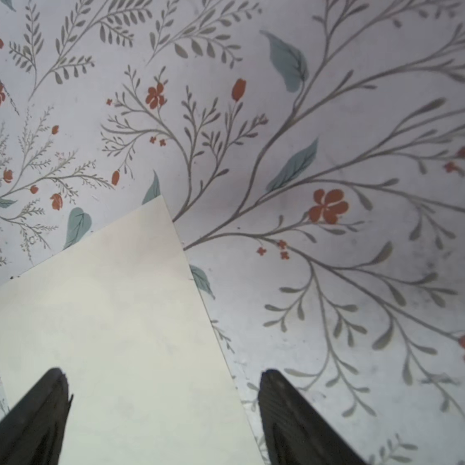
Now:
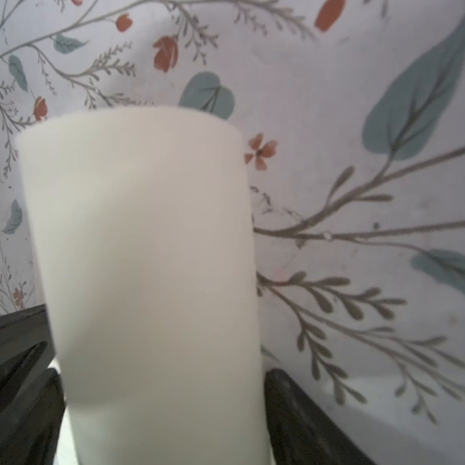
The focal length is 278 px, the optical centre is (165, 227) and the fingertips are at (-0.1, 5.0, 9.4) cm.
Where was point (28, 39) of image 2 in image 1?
out of view
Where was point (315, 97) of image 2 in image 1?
[120, 212]
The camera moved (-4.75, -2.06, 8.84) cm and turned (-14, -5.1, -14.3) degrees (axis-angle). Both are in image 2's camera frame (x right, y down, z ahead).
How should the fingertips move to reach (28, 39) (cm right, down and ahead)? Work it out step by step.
In image 1: out of view, so can't triangulate
Depth ≈ 14.2 cm
Right of the camera ≈ -7.1 cm
Down from the camera ≈ -9.1 cm
From the fingertips = (right, down, depth) - fingertips = (-7.1, -9.1, 14.2) - (-0.1, 5.0, 9.4) = (-7.0, -14.1, 4.8) cm
If I closed now, would that point be between the fingertips? no
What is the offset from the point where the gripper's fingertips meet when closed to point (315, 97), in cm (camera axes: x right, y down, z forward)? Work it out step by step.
In image 1: (120, 212)
Lens distortion: small
Corrected for the turn = (120, 212) rotated by (14, 5.1, 14.3) degrees = (157, 135)
Disparity in x = 157 - 315 = -158 px
Pixels from centre = 157 - 165 = -8 px
Depth = (focal length × move right - pixels from centre × move ahead) / disparity = (278 × (-4.75) - (-8) × 8.84) / (-158) = (-1320.5 - (-70.72)) / (-158) = -1249.78 / (-158) = 7.9 cm
Right of the camera ≈ 4.3 cm
Down from the camera ≈ -3.5 cm
From the fingertips = (right, down, depth) - fingertips = (4.3, -3.5, 7.9) - (-0.1, 5.0, 9.4) = (4.4, -8.5, -1.5) cm
If I closed now, would that point be between the fingertips? no
